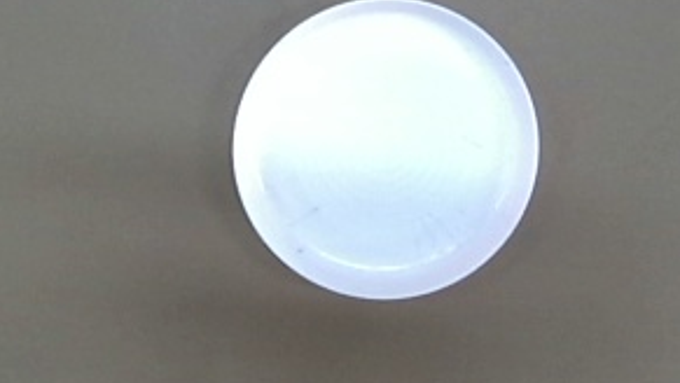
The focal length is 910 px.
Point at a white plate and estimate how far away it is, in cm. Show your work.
Pixel: (386, 152)
Edges: (232, 149), (538, 149)
Apparent size = 538 - 232 = 306 px
Real size ~ 18.4 cm
Depth = focal length * real size / apparent size = 910 * 18.4 / 306 = 54.7 cm
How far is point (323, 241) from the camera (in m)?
0.565
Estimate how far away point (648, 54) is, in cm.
55.1
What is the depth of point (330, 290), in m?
0.560
